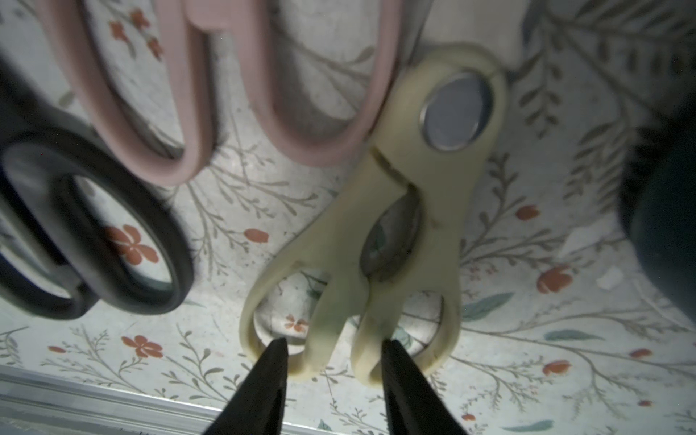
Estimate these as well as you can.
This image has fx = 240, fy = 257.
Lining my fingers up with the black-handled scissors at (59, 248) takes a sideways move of 9.8 centimetres left.
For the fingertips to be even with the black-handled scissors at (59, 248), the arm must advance 0.8 centimetres.
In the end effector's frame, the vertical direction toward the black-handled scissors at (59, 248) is up.
